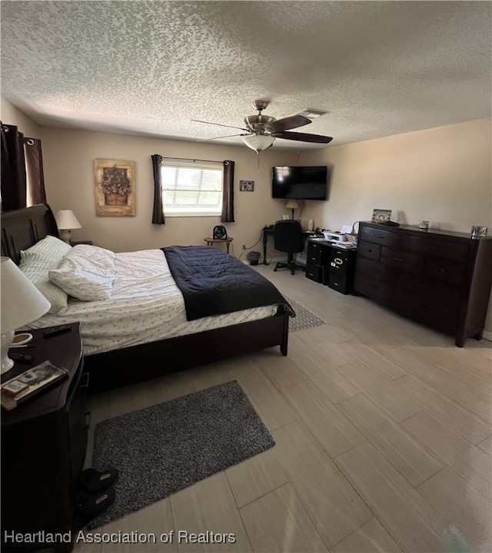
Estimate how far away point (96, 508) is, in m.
1.321
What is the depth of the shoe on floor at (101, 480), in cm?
142.6
